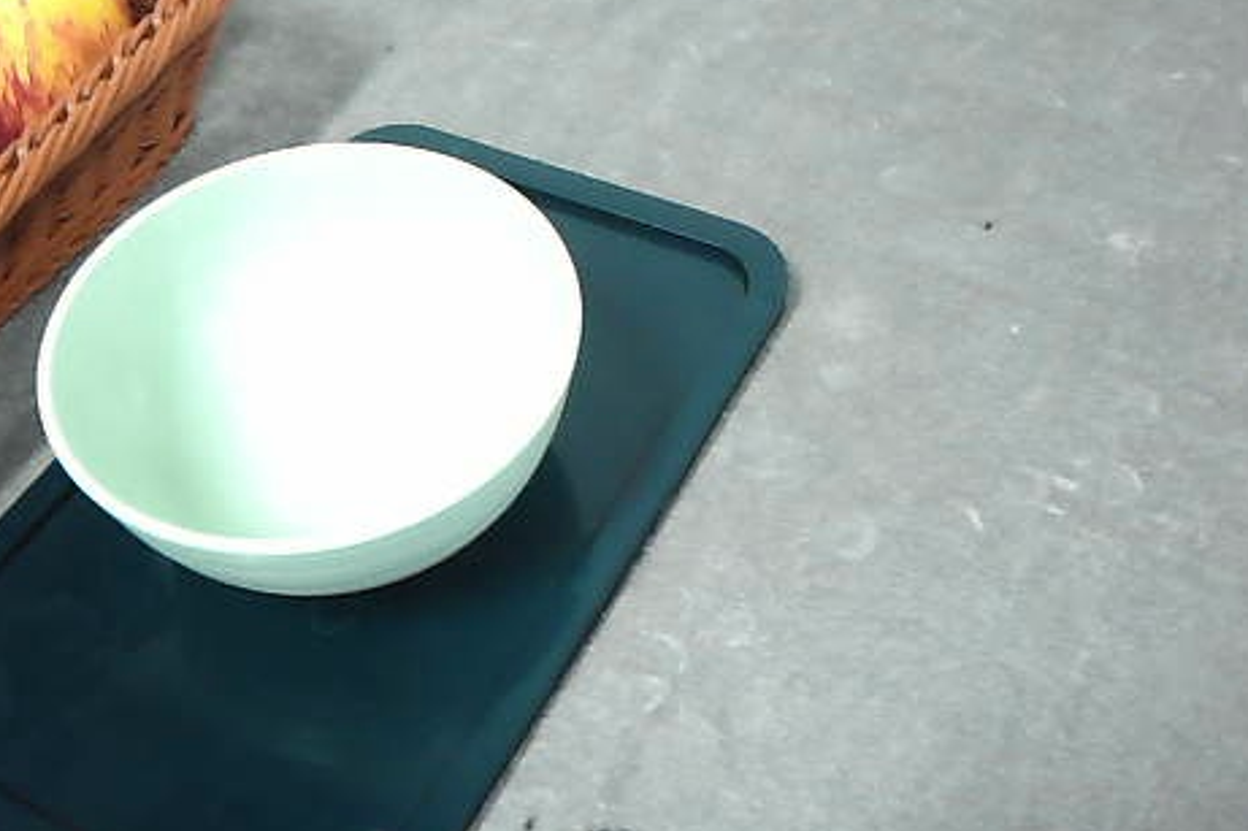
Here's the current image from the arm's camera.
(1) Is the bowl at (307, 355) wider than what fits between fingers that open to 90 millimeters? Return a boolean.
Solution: true
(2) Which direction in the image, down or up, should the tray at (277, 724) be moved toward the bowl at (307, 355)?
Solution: up
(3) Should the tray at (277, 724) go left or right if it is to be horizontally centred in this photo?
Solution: right
